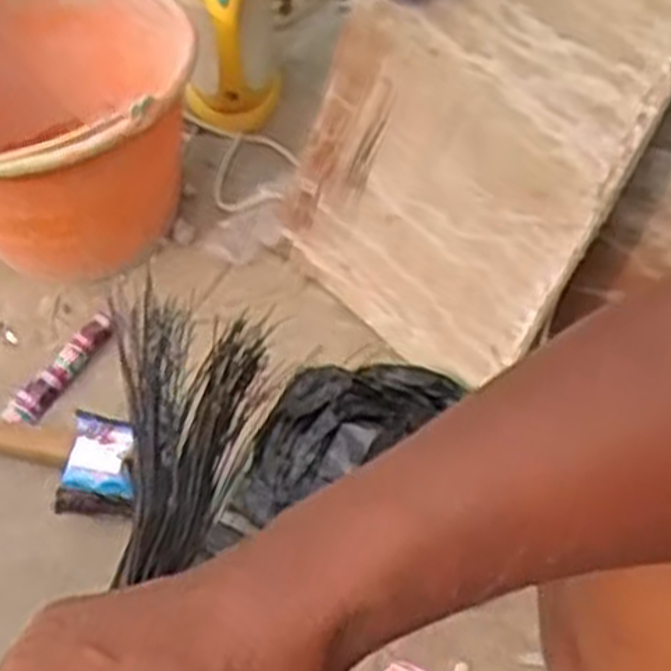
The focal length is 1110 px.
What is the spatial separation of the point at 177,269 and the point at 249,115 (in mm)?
246

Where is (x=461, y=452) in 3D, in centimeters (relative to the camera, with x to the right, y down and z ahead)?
(3.5, 3.2, 30.9)

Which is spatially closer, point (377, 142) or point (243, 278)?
point (377, 142)

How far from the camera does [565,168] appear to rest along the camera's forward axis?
92.0cm

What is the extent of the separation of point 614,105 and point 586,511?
626 millimetres

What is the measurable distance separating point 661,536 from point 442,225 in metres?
0.727

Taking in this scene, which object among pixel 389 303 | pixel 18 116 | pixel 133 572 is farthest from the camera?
pixel 18 116

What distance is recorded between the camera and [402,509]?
29.9 cm

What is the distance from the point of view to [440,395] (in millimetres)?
1018

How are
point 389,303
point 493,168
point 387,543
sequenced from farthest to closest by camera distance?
point 389,303, point 493,168, point 387,543

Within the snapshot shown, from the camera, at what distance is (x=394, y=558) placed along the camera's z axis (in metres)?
0.297

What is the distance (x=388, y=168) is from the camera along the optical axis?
1.072 meters

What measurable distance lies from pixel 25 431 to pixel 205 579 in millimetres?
795

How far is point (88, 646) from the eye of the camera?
281 mm

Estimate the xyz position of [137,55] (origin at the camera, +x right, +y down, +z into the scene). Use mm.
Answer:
(-223, -315, 1240)

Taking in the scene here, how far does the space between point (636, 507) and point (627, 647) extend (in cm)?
11.7

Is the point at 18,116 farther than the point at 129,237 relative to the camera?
Yes

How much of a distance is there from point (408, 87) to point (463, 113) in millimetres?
66

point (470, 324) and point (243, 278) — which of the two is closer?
point (470, 324)

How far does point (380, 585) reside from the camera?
296 mm

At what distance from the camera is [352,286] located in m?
1.139

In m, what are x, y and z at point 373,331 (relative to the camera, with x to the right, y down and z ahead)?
(0.038, -0.004, 1.120)

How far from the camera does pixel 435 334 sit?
3.467 feet
